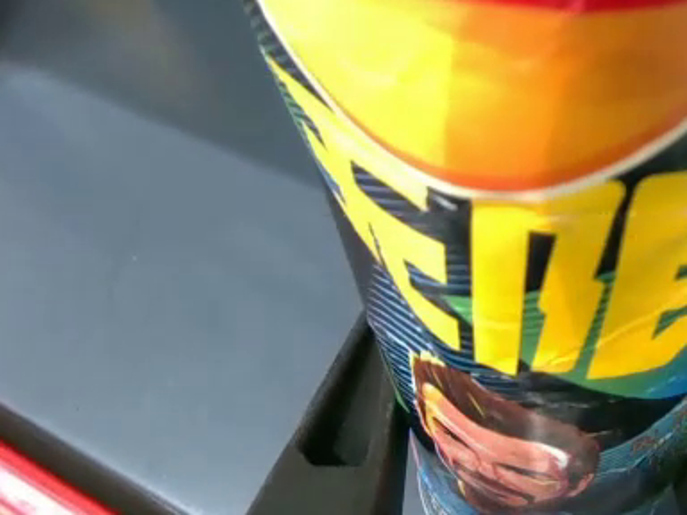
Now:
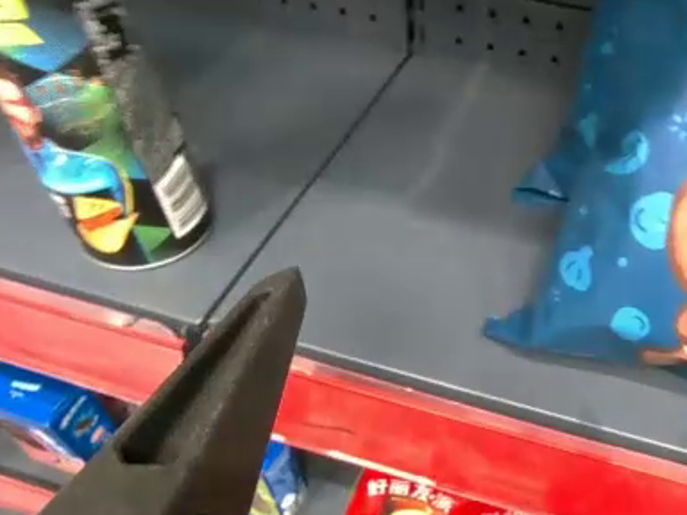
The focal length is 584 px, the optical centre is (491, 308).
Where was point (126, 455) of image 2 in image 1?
on the gripper
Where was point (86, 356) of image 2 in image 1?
out of view
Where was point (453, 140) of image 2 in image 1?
out of view
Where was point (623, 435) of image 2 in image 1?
out of view
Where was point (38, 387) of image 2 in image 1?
hidden
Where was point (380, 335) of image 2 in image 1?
out of view
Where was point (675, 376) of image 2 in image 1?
out of view
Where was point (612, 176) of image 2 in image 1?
out of view
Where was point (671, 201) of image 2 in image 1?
out of view
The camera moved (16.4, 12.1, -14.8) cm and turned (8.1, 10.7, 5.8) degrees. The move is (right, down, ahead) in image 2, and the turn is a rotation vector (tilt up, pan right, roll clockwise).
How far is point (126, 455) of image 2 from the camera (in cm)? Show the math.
Match in image 1: it moves with the camera, so can't triangulate
Estimated depth ~ 7.5 cm
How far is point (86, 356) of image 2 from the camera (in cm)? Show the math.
Match in image 1: out of view, so can't triangulate
Estimated depth ~ 28.4 cm
